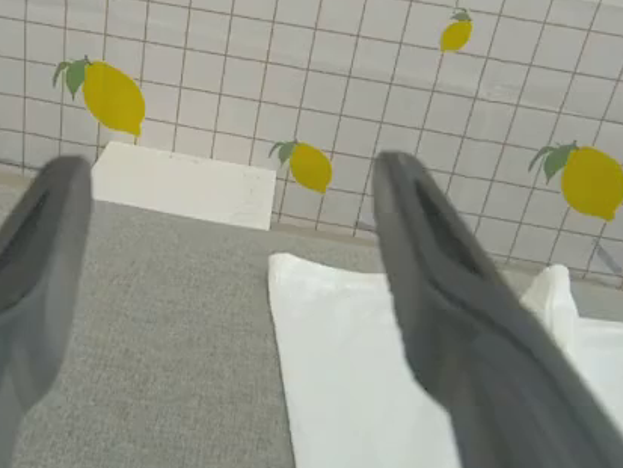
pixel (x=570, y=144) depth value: 91.2 cm
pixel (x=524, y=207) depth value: 96.0 cm
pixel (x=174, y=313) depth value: 33.8 cm
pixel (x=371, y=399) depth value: 31.4 cm
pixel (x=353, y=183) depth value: 94.5 cm
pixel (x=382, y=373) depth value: 32.8 cm
